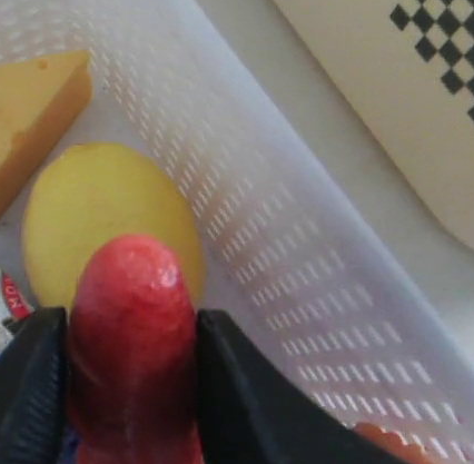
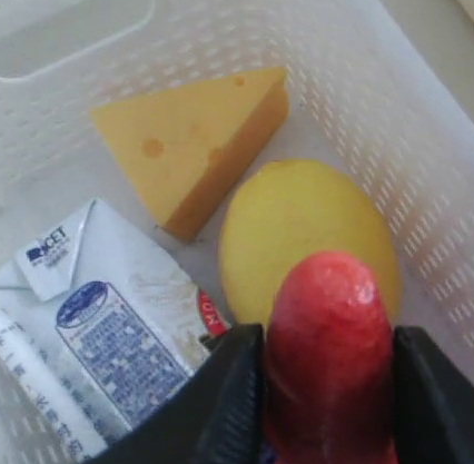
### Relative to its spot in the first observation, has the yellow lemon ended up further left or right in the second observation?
right

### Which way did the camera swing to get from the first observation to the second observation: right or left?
left

